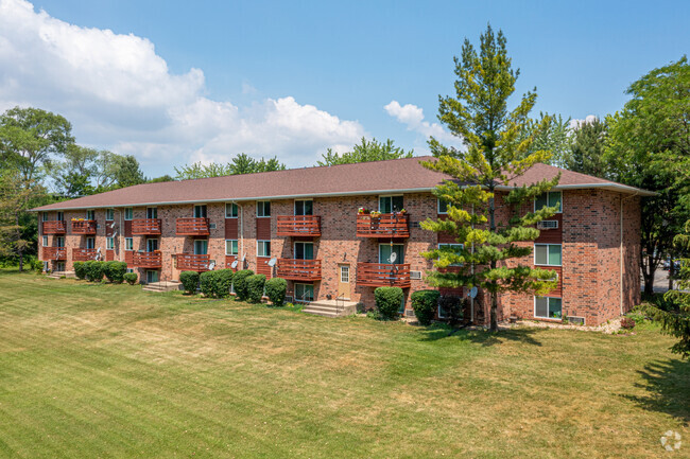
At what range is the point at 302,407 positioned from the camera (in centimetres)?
1137

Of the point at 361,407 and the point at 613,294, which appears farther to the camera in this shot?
the point at 613,294

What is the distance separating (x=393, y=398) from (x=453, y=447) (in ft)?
9.58

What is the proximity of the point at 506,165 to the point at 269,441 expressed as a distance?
1334cm

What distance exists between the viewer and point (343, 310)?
22.5 meters

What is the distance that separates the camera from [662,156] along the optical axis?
21672mm

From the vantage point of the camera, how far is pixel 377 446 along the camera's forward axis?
928 centimetres

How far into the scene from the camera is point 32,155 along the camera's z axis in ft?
201

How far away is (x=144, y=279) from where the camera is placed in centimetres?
3444

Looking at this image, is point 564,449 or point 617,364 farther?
point 617,364

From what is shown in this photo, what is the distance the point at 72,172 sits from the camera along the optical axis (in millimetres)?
64125

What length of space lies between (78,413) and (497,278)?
14.2 metres

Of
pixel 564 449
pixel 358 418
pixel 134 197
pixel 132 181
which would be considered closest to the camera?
pixel 564 449

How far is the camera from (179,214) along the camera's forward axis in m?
31.8

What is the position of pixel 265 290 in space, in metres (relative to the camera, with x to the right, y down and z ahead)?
(-4.75, 3.70, 25.47)

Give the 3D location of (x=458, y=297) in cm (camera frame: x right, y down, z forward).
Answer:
(531, 319, 1991)

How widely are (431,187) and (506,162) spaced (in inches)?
163

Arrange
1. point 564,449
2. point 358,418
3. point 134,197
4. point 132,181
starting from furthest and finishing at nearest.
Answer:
point 132,181 > point 134,197 > point 358,418 > point 564,449

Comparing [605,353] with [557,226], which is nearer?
[605,353]

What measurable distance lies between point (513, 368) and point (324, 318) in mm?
10349

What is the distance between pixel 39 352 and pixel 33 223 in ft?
134

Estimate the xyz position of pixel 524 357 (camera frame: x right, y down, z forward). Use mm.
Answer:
(6404, 4572, 15094)

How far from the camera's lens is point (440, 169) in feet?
56.7
